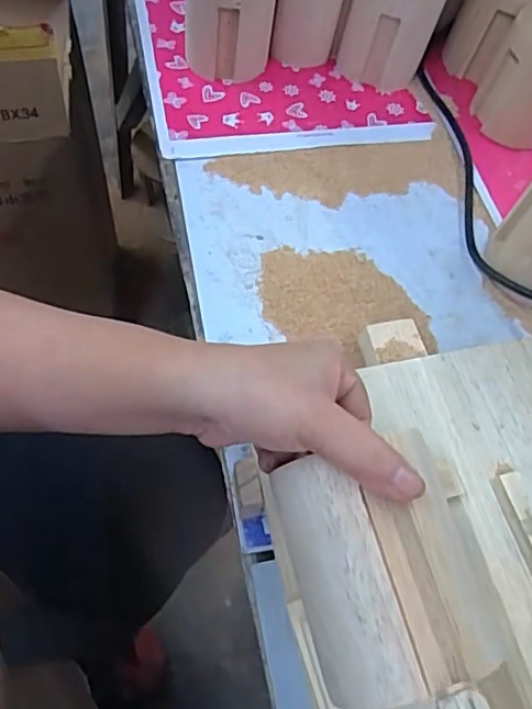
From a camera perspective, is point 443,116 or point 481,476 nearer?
point 481,476

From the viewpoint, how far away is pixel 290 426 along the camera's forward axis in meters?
0.28

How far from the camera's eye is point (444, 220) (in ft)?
1.70

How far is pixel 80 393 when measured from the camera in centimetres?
28.5

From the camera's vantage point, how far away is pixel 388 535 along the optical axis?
288 millimetres

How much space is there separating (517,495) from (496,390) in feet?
0.23

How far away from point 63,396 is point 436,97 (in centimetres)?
47.1

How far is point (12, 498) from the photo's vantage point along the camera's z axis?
1.508 feet

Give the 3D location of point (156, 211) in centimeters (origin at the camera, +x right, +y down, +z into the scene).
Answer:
(-23.9, -31.8, 130.1)

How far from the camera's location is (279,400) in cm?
27.6

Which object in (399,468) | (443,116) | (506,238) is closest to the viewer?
(399,468)

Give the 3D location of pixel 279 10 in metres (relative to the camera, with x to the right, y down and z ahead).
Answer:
(0.012, -0.310, 0.515)

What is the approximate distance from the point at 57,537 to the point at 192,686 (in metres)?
0.60

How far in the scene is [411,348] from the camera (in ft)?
1.41

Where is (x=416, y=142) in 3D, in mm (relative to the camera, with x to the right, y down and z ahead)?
(137, -198, 551)

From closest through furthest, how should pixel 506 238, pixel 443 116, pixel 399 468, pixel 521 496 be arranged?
pixel 399 468, pixel 521 496, pixel 506 238, pixel 443 116

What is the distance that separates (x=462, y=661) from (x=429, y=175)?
0.39 meters

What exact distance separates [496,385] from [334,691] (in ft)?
0.72

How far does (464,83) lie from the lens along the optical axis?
0.59 meters

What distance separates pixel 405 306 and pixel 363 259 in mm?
50

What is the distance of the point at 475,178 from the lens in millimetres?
533

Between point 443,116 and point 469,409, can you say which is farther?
point 443,116

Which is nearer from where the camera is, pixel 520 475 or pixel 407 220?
pixel 520 475
